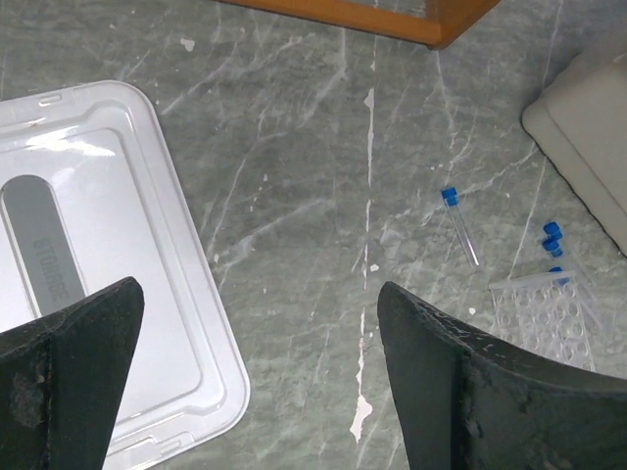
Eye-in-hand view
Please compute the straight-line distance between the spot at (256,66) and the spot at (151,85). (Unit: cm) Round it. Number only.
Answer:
10
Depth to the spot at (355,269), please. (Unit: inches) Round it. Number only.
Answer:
15
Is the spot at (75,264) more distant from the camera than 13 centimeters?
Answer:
Yes
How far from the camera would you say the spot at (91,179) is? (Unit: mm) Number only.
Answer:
307
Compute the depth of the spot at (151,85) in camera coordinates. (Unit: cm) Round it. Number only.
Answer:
35
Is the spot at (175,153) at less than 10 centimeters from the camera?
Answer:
No
